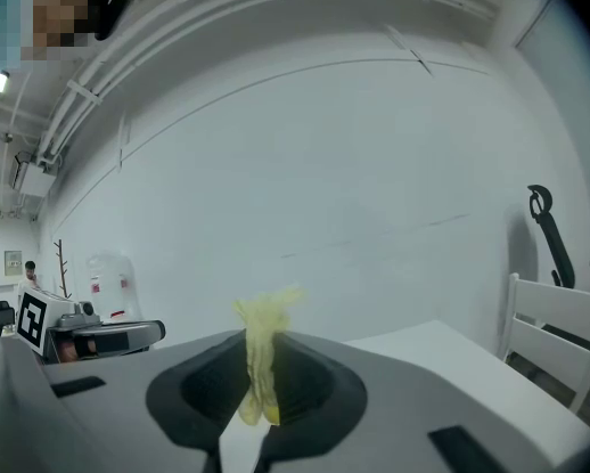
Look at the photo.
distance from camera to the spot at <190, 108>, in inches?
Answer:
35.9
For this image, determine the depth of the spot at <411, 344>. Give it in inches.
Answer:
15.7
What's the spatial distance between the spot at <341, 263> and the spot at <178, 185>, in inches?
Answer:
40.1
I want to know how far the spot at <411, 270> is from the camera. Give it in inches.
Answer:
28.5
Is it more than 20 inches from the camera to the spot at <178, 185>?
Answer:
Yes.
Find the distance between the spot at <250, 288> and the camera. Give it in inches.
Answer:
31.5
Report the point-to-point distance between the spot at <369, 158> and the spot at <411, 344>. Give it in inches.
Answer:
29.9
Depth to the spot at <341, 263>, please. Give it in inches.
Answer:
30.0
